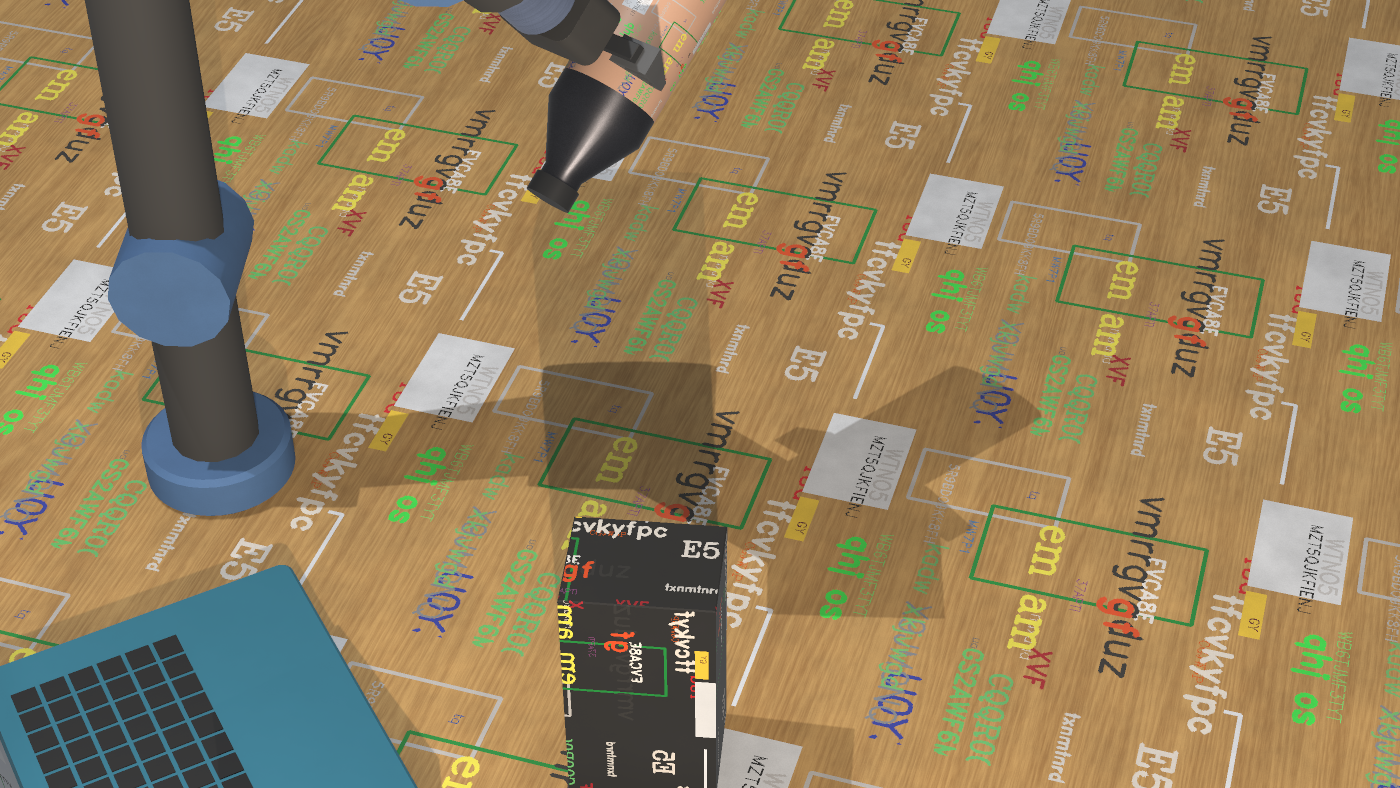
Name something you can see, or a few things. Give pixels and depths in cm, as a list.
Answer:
- bottle [615, 98]: 140.3 cm

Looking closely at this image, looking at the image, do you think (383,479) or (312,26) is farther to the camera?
(312,26)

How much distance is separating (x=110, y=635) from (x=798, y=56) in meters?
0.86

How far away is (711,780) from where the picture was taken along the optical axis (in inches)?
56.36

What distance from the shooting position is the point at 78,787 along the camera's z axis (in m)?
1.44

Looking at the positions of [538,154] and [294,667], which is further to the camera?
[538,154]

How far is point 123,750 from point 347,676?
0.15 meters

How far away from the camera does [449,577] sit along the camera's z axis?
1.59 metres

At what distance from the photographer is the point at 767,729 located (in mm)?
1486

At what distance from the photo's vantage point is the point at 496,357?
1.76m

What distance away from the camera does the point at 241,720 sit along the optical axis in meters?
1.48

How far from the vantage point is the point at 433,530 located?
162.4 centimetres

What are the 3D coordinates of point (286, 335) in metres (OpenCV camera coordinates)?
(-0.318, -0.045, 1.784)

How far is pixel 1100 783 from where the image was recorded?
1452 mm

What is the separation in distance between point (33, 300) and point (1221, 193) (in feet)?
3.16

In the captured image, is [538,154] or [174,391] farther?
[538,154]

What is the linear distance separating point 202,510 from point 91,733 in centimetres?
20.9

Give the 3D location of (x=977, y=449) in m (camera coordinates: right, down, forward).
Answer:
(0.201, 0.040, 1.684)
